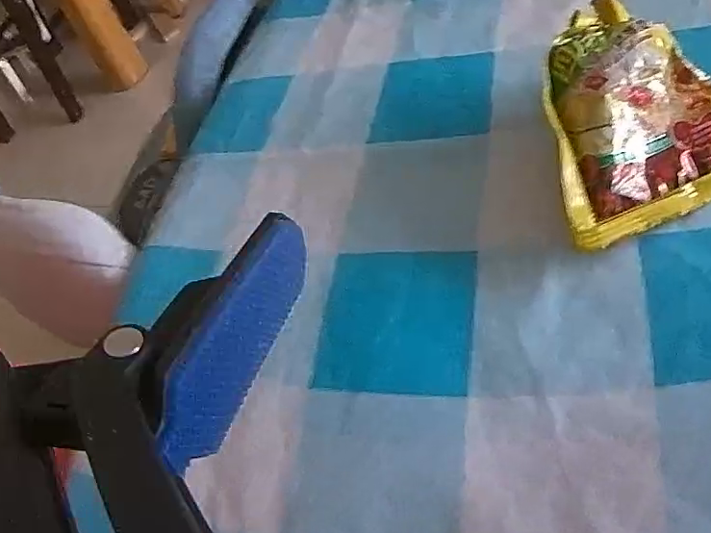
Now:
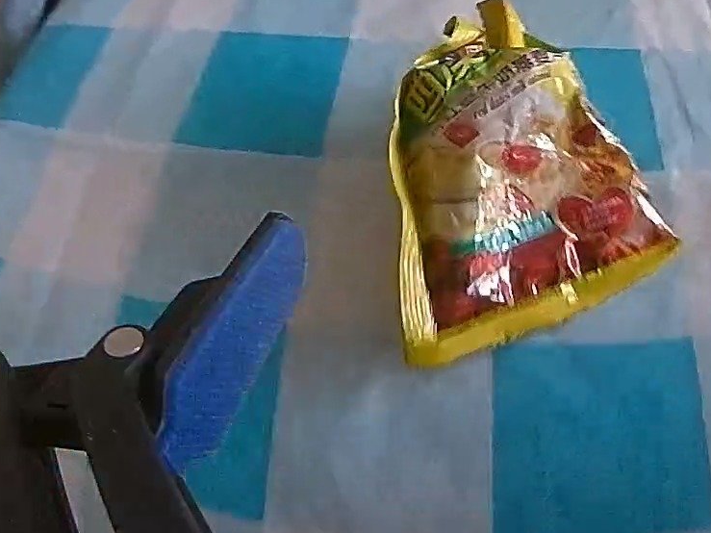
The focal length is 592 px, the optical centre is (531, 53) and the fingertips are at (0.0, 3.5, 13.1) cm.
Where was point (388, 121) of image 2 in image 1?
[539, 90]
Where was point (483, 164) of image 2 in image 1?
[613, 100]
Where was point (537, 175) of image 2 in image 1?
[654, 107]
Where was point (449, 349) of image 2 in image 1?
[606, 234]
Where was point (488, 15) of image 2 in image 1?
[600, 8]
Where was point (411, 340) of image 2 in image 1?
[577, 228]
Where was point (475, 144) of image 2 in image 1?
[606, 87]
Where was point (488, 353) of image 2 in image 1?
[635, 237]
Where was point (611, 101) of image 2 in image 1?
[703, 60]
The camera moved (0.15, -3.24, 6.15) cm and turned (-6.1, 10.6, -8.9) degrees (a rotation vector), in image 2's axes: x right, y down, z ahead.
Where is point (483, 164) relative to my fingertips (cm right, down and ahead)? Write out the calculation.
In image 1: (613, 100)
Lens distortion: small
Corrected for the turn = (613, 100) rotated by (6.1, -10.6, 8.9) degrees = (500, 40)
Shift in y = 40 - 164 = -124 px
Pixels from centre = 40 - 53 = -13 px
Depth = (focal length · move down - pixels from centre · move ahead) / shift = (592 · (-3.24) - (-13) · 6.15) / (-124) = (-1918.08 - (-79.95)) / (-124) = -1838.13 / (-124) = 14.8 cm
Right of the camera = (x - centre x) · depth / focal length = (483 - 531) · 14.8 / 592 = -1.2 cm
Down from the camera = (y - centre y) · depth / focal length = (164 - 53) · 14.8 / 592 = 2.8 cm
From the fingertips = (right, down, depth) - fingertips = (-1.2, 2.8, 14.8) - (0.0, 3.5, 13.1) = (-1.2, -0.7, 1.7) cm
Between the fingers? no
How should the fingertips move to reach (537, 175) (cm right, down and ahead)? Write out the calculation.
In image 1: (654, 107)
Lens distortion: small
Corrected for the turn = (654, 107) rotated by (6.1, -10.6, 8.9) degrees = (538, 53)
Shift in y = 53 - 175 = -122 px
Pixels from centre = 53 - 53 = 0 px
Depth = (focal length · move down - pixels from centre · move ahead) / shift = (592 · (-3.24) - 0 · 6.15) / (-122) = (-1918.08 - 0) / (-122) = -1918.08 / (-122) = 15.7 cm
Right of the camera = (x - centre x) · depth / focal length = (537 - 531) · 15.7 / 592 = 0.2 cm
Down from the camera = (y - centre y) · depth / focal length = (175 - 53) · 15.7 / 592 = 3.2 cm
From the fingertips = (right, down, depth) - fingertips = (0.2, 3.2, 15.7) - (0.0, 3.5, 13.1) = (0.2, -0.3, 2.6) cm
Between the fingers? no
